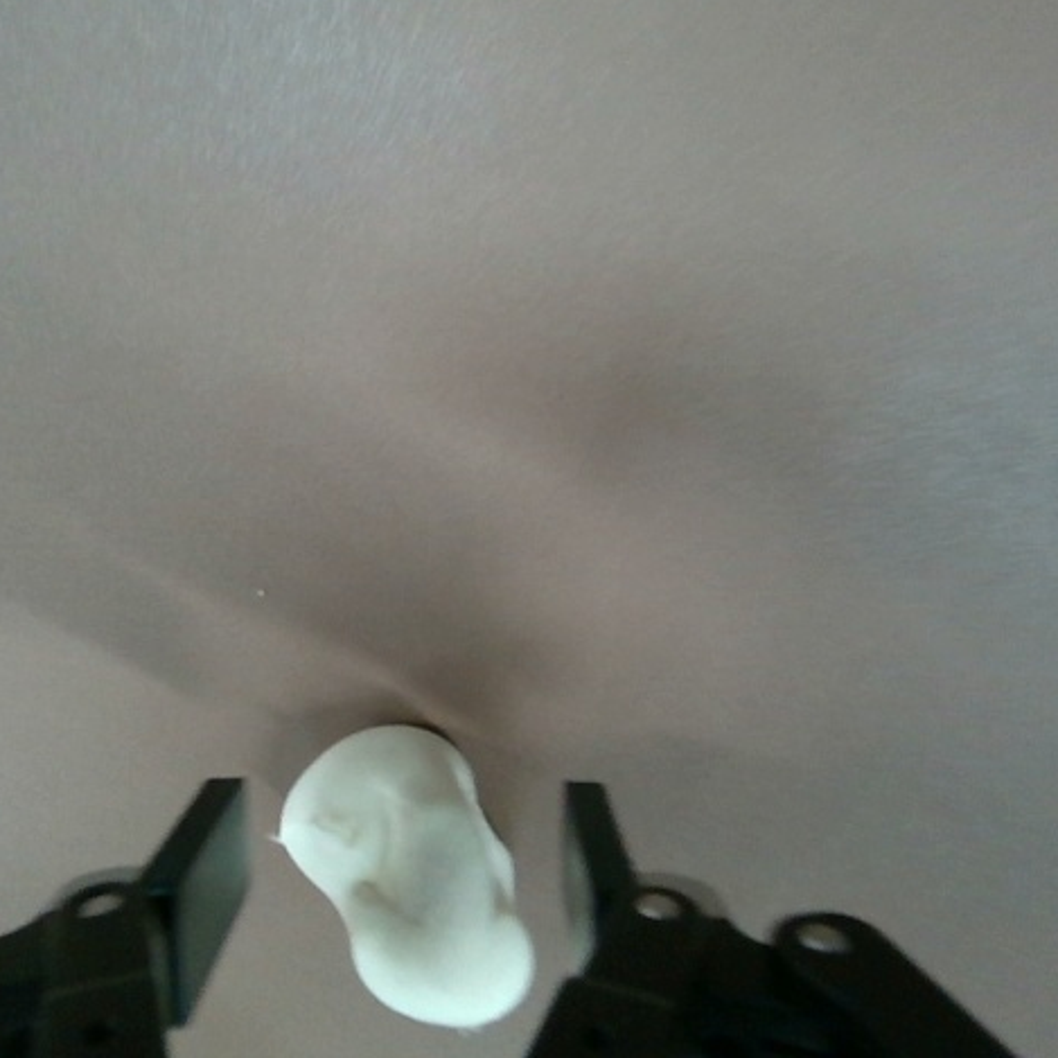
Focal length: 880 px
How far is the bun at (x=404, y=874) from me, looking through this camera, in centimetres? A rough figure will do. 17
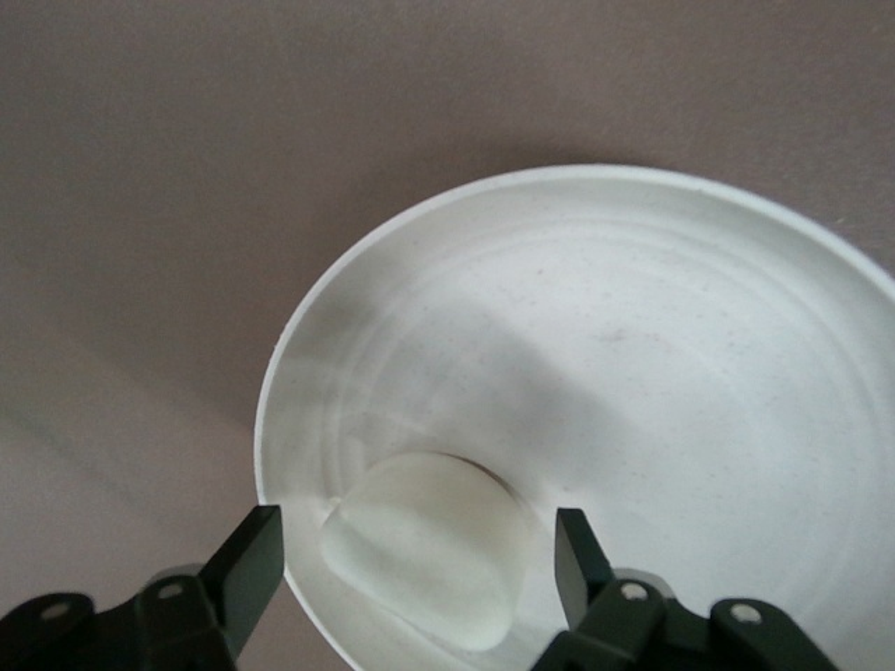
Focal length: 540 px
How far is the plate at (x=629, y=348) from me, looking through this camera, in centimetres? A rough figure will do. 16
